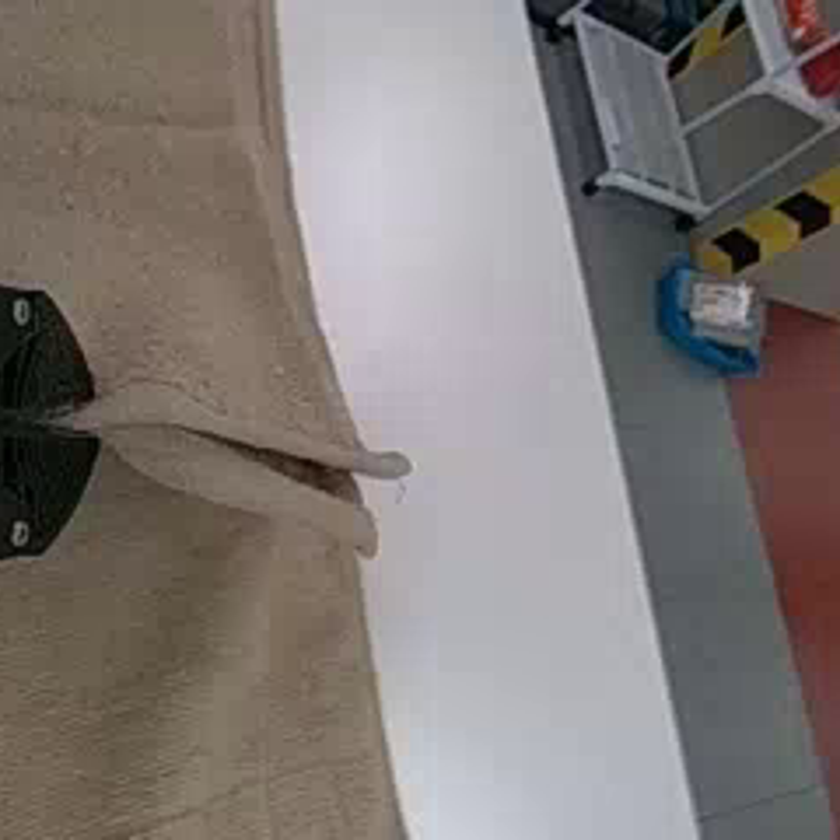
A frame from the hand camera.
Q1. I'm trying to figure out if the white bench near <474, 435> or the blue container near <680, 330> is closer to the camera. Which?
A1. the white bench

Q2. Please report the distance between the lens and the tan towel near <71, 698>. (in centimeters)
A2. 24.8 centimeters

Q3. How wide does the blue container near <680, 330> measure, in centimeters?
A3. 26.4 centimeters

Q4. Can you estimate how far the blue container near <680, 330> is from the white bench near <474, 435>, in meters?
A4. 1.701 meters

